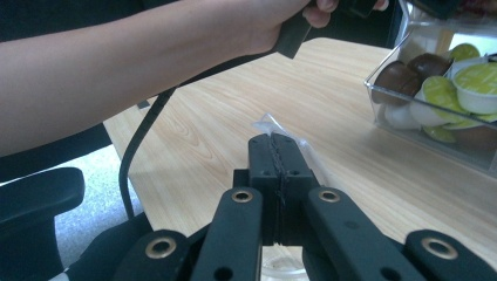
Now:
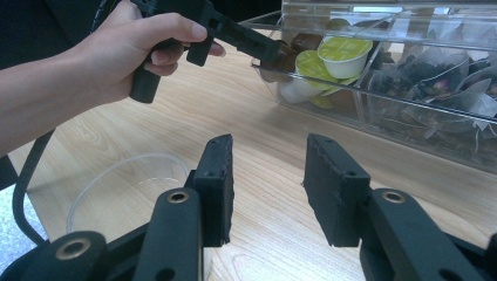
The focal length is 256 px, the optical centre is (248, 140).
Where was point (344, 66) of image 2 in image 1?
[489, 100]
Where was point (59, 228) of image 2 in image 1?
[159, 216]
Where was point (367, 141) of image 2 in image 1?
[495, 187]
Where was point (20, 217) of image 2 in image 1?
[123, 197]
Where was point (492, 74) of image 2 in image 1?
out of view
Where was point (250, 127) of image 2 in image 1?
[347, 146]
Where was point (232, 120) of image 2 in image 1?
[326, 135]
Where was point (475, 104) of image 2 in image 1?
out of view
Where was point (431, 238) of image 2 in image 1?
on the gripper
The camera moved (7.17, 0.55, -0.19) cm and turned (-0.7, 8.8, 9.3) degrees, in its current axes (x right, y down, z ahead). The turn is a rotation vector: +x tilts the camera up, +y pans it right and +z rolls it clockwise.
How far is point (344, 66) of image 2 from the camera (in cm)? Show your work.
In image 1: (489, 100)
Lens distortion: small
Corrected for the turn = (489, 100) rotated by (0.7, -8.8, -9.3) degrees = (416, 70)
Parallax in x = 416 − 344 = 72 px
Pixels from centre = 416 − 248 = 168 px
Depth = (focal length × move right − pixels from centre × move ahead) ÷ parallax = (256 × 7.17 − 168 × (-0.19)) ÷ 72 = (1835.52 − (-31.92)) ÷ 72 = 1867.44 ÷ 72 = 25.9 cm
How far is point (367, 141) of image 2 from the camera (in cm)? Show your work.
In image 1: (495, 187)
Lens distortion: small
Corrected for the turn = (495, 187) rotated by (0.7, -8.8, -9.3) degrees = (432, 146)
Parallax in x = 432 − 367 = 65 px
Pixels from centre = 432 − 248 = 184 px
Depth = (focal length × move right − pixels from centre × move ahead) ÷ parallax = (256 × 7.17 − 184 × (-0.19)) ÷ 65 = (1835.52 − (-34.96)) ÷ 65 = 1870.48 ÷ 65 = 28.8 cm
